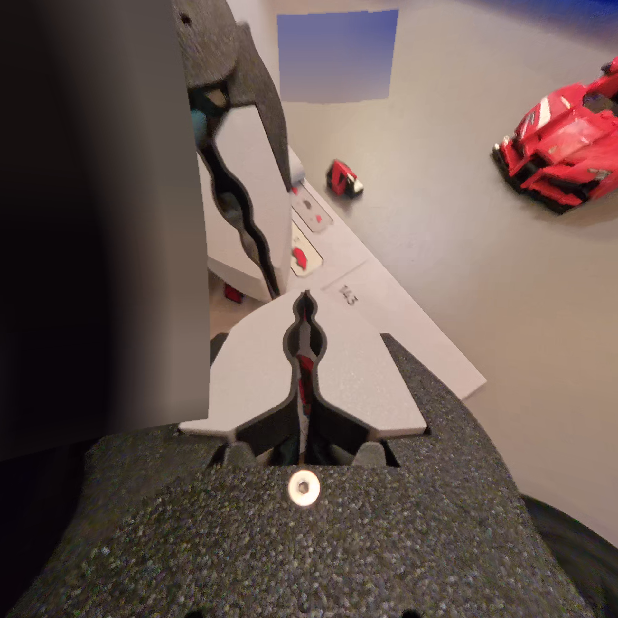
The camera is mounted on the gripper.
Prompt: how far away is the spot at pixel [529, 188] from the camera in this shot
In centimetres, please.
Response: About 16.2 centimetres

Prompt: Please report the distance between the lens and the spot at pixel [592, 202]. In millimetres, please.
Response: About 160 millimetres

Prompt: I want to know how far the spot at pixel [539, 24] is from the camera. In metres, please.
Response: About 0.221 metres

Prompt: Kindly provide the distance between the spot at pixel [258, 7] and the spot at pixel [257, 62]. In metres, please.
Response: About 0.272 metres

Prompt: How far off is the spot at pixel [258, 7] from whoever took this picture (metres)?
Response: About 0.284 metres

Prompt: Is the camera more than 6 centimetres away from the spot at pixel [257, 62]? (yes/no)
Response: Yes

